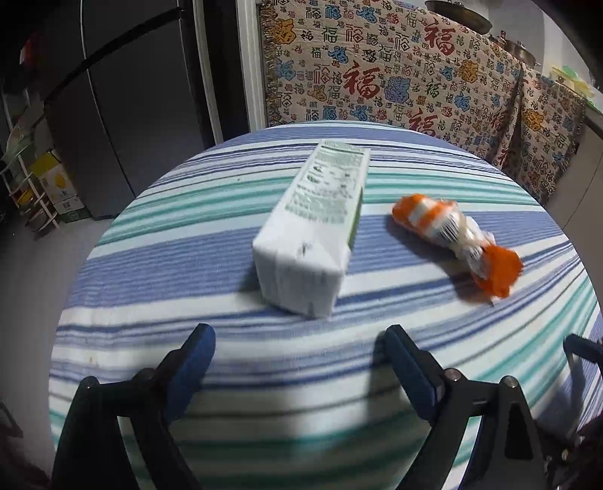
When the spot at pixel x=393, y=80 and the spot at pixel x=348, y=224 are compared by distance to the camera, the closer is the spot at pixel x=348, y=224.
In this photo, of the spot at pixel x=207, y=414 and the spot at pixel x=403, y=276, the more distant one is the spot at pixel x=403, y=276.
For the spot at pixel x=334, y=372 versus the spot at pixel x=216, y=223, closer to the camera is the spot at pixel x=334, y=372.
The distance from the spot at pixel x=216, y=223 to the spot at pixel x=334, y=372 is 13.8 cm.
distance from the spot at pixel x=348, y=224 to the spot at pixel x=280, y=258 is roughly 3.5 cm
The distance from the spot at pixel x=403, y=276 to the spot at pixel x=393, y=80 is 71.0 cm.
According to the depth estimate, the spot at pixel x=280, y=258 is 9.2 cm from the camera.
